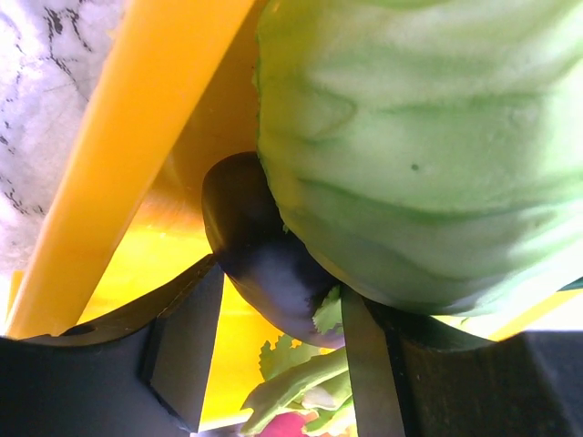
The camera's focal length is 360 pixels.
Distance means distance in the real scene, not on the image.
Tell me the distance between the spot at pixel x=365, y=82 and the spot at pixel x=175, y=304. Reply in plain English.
70 millimetres
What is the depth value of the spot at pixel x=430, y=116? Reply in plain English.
Depth: 63 millimetres.
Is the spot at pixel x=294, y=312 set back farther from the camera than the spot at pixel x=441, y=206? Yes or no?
Yes.
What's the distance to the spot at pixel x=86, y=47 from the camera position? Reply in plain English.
The depth is 93 millimetres.
